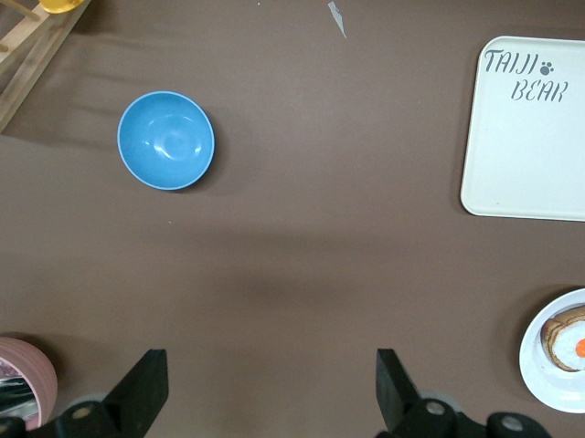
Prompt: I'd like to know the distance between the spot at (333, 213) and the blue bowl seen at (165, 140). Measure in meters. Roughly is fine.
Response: roughly 0.28 m

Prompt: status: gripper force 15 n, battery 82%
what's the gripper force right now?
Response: the gripper force is 15 n.

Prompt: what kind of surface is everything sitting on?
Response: a plain brown tabletop

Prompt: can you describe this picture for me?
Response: it's a view looking down past a black gripper at a brown surface with a blue bowl, a white tray, a plate of food and a pink container spread around the edges.

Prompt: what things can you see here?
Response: i can see a blue bowl, a white tray with writing on it, a white plate with bread and an egg, a pink container, part of a wooden rack with something yellow, and two black gripper fingers.

